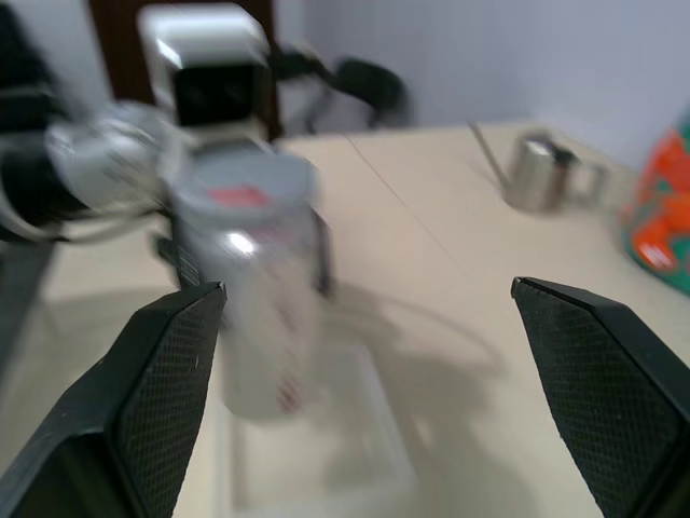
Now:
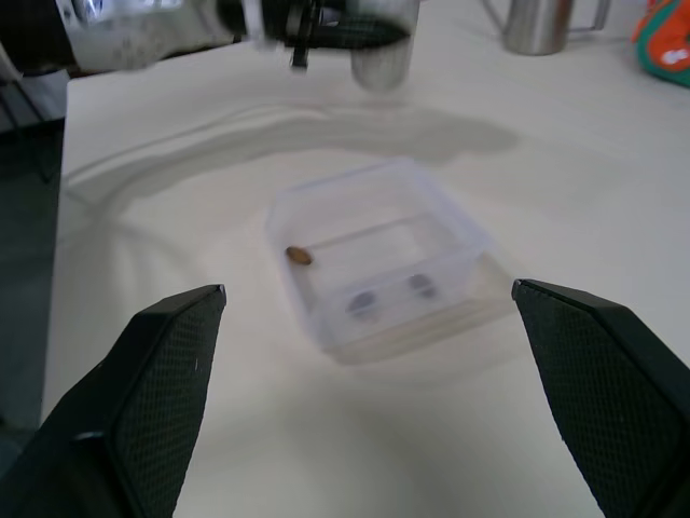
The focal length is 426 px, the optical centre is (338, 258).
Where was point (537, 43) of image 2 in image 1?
[533, 204]
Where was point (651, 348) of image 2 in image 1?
on the gripper
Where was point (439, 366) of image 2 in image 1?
out of view
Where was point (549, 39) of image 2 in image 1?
[545, 202]
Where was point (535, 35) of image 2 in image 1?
[531, 197]
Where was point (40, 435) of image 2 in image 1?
on the gripper
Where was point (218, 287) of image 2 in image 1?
on the gripper
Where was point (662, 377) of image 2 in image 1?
on the gripper
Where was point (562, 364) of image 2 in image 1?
on the gripper
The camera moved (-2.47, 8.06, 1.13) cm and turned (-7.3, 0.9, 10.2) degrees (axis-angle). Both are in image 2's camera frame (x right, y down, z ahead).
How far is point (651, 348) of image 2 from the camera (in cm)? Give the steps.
In image 1: it moves with the camera, so can't triangulate
Estimated depth ≈ 6.6 cm
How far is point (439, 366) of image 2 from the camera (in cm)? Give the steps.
In image 1: out of view, so can't triangulate
Estimated depth ≈ 21.6 cm
